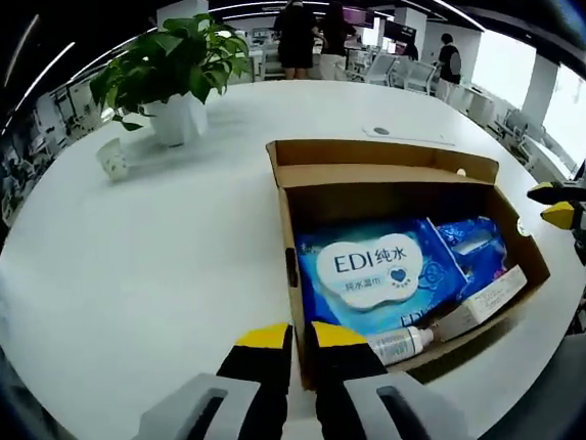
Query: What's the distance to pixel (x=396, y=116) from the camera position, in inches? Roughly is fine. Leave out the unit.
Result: 22
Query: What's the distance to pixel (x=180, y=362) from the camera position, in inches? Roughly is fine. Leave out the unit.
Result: 6
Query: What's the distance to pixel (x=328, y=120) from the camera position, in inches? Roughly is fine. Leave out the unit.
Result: 20
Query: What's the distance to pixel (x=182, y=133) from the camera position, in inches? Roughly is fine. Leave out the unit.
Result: 16
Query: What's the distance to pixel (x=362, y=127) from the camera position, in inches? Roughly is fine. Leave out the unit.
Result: 19
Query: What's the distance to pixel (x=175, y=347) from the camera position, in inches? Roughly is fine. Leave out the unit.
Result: 7
